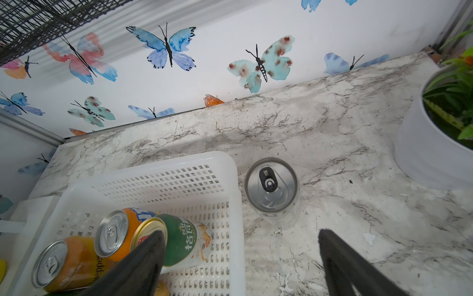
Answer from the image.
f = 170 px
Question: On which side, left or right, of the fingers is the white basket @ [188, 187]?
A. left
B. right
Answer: A

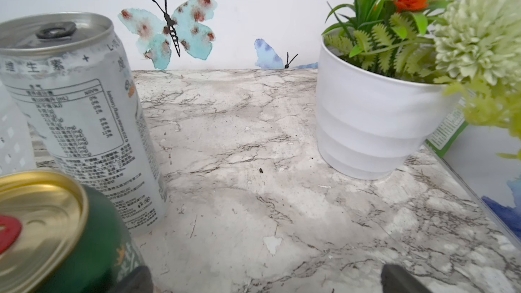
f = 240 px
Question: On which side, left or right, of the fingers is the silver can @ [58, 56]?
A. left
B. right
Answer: A

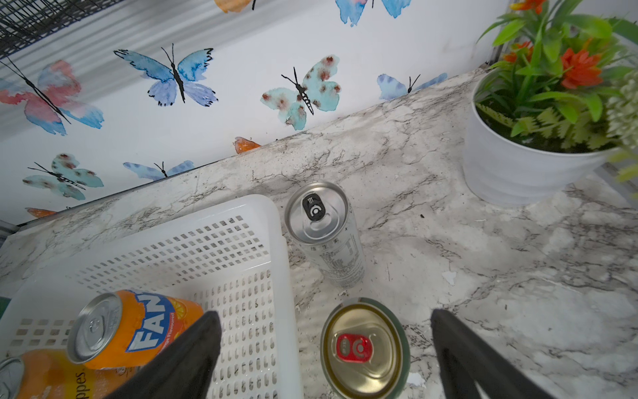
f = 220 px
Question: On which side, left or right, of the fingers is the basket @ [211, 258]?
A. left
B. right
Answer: A

